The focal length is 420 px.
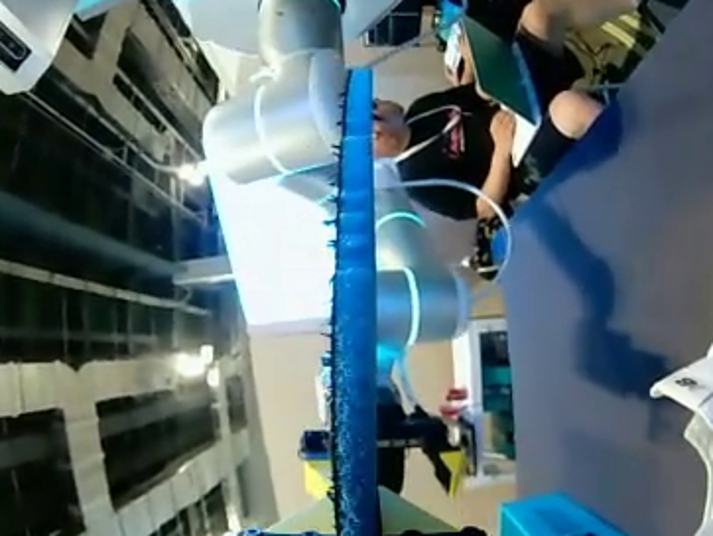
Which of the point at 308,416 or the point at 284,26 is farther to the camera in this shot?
the point at 308,416

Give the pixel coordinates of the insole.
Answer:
[351, 341]

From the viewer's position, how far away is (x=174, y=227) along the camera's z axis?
6.245m

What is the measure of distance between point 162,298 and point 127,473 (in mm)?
2628

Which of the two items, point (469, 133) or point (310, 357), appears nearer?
point (469, 133)

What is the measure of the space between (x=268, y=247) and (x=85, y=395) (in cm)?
373.5

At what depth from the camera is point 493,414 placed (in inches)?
73.13

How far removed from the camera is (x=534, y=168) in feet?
4.148

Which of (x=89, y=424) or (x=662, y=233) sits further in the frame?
(x=89, y=424)

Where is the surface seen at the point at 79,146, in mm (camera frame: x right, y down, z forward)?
(-3467, -1676, 4298)

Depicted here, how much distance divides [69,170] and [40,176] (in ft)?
1.626

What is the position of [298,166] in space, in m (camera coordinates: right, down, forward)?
(-0.070, -0.125, 0.498)

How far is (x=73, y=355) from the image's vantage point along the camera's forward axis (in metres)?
3.975

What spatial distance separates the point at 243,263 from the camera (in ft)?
6.887

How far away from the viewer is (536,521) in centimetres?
58.8

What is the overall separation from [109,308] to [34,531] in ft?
9.691

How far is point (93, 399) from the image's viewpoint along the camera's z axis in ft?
13.610

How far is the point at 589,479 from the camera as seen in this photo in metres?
0.587
